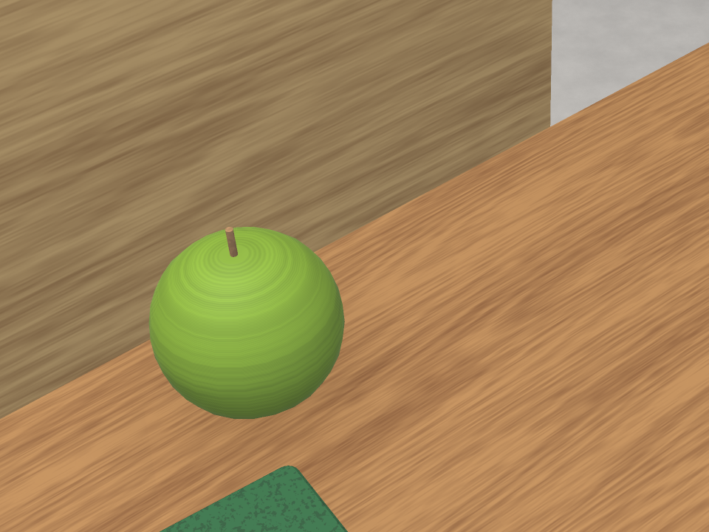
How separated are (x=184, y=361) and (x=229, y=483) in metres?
0.043

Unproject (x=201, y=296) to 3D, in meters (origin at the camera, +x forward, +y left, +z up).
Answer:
(0.395, 0.047, -0.009)

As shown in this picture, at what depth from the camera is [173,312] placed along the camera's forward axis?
399 mm

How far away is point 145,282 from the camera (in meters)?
0.852

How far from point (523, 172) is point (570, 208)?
0.030 meters

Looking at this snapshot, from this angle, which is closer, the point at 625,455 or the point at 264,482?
the point at 264,482

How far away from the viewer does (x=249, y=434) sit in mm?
424

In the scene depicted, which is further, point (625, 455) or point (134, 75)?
point (134, 75)

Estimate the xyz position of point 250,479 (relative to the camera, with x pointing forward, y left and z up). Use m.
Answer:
(0.410, 0.033, -0.068)

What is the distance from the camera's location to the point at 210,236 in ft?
1.370

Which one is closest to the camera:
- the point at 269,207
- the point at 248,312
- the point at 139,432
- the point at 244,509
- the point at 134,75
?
the point at 244,509

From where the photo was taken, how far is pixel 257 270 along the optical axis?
398 millimetres

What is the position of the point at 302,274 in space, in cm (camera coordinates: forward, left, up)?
(40.3, 1.6, -0.3)

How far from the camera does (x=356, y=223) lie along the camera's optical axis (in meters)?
0.947

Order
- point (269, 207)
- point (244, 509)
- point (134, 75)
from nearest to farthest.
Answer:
point (244, 509)
point (134, 75)
point (269, 207)

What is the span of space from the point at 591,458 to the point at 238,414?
11.3 cm

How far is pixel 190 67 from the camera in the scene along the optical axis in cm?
78.6

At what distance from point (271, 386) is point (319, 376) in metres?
0.019

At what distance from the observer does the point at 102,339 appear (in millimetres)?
854

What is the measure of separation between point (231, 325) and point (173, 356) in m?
0.024

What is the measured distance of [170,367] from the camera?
1.324ft

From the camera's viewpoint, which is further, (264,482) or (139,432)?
(139,432)

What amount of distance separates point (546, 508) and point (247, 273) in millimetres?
116
